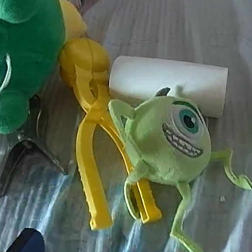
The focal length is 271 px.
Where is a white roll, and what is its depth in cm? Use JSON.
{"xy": [171, 81], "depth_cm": 21.7}
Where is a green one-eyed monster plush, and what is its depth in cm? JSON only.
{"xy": [175, 138], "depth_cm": 17.4}
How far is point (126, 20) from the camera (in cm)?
34.0
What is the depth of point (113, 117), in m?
0.174
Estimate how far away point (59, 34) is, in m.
0.214
